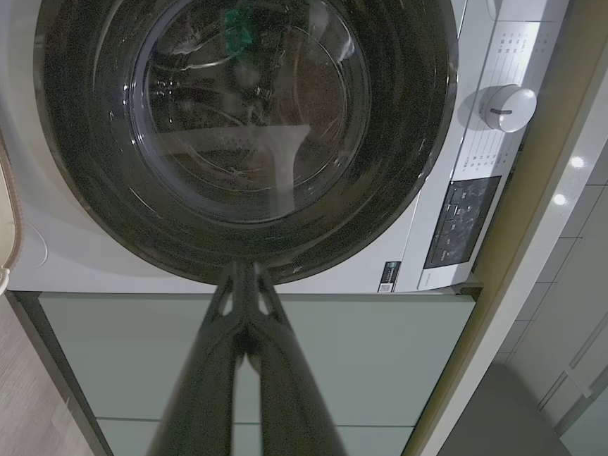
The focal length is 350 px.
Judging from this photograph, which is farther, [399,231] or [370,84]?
[399,231]

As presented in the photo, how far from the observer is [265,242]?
1.678 feet

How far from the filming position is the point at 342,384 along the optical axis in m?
0.730

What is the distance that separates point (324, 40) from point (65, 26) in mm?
289

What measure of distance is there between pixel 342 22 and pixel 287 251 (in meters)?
0.299

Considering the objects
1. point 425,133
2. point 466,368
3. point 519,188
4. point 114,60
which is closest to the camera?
point 114,60

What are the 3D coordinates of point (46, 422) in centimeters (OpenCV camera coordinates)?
(-62.0, 47.7, 74.0)

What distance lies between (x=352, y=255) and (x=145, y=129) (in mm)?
340

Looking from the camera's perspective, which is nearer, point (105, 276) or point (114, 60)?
point (114, 60)

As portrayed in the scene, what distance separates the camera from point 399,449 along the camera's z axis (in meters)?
0.890

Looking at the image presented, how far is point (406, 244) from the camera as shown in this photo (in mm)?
558

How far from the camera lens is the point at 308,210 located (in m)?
0.508

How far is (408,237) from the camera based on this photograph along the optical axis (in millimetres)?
550

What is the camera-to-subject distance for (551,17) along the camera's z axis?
0.413m

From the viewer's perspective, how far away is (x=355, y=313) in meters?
0.615

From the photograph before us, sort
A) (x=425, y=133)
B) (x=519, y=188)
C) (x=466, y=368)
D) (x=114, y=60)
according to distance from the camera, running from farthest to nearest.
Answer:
(x=466, y=368) → (x=519, y=188) → (x=425, y=133) → (x=114, y=60)

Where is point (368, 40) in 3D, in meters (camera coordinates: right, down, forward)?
(0.072, -0.212, 0.399)

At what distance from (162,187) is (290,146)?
7.54 inches

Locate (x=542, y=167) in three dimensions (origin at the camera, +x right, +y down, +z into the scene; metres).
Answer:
(0.306, -0.079, 0.490)

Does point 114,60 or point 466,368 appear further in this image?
point 466,368

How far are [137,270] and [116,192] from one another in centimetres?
16.1

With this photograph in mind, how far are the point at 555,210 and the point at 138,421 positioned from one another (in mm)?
927

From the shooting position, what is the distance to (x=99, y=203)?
42.3cm
